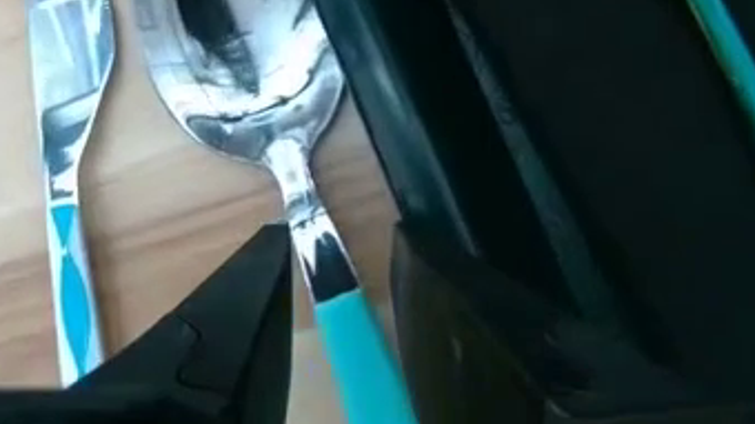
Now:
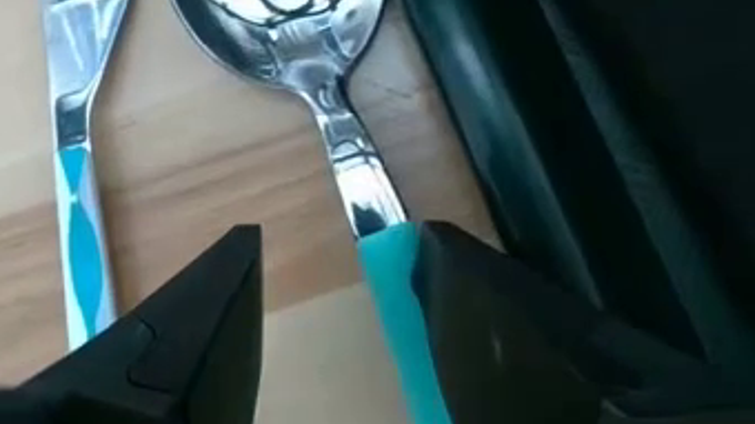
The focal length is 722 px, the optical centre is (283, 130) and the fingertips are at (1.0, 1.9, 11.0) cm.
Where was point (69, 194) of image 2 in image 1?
[60, 244]
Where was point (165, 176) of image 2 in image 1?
[146, 228]
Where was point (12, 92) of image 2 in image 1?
[5, 149]
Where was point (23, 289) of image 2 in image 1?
[19, 329]
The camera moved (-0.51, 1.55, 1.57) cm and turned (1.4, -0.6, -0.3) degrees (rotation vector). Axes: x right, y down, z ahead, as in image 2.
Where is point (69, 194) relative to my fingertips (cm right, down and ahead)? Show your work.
In image 1: (60, 244)
Lens distortion: small
Without the rotation = (60, 244) rotated by (-1.4, 0.6, 0.3) degrees = (67, 261)
Shift in y = 261 − 194 = 67 px
Pixels from centre = 261 − 130 = 131 px
Depth = (focal length × move down − pixels from centre × move ahead) ÷ shift = (722 × 1.55 − 131 × 1.57) ÷ 67 = (1119.1 − 205.67) ÷ 67 = 913.43 ÷ 67 = 13.6 cm
Right of the camera = (x − centre x) × depth ÷ focal length = (69 − 283) × 13.6 ÷ 722 = -4.0 cm
Down from the camera = (y − centre y) × depth ÷ focal length = (194 − 130) × 13.6 ÷ 722 = 1.2 cm
From the fingertips = (right, down, depth) − fingertips = (-4.0, 1.2, 13.6) − (1.0, 1.9, 11.0) = (-5.0, -0.7, 2.6) cm
Is that point where the fingertips would close? no
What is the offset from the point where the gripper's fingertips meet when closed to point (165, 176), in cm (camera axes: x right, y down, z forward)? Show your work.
In image 1: (146, 228)
Lens distortion: small
Without the rotation = (146, 228) rotated by (-1.4, 0.6, 0.3) degrees = (153, 245)
Shift in y = 245 − 176 = 69 px
Pixels from centre = 245 − 130 = 115 px
Depth = (focal length × move down − pixels from centre × move ahead) ÷ shift = (722 × 1.55 − 115 × 1.57) ÷ 69 = (1119.1 − 180.55) ÷ 69 = 938.55 ÷ 69 = 13.6 cm
Right of the camera = (x − centre x) × depth ÷ focal length = (165 − 283) × 13.6 ÷ 722 = -2.2 cm
Down from the camera = (y − centre y) × depth ÷ focal length = (176 − 130) × 13.6 ÷ 722 = 0.9 cm
From the fingertips = (right, down, depth) − fingertips = (-2.2, 0.9, 13.6) − (1.0, 1.9, 11.0) = (-3.2, -1.0, 2.6) cm
Is that point where the fingertips would close? no
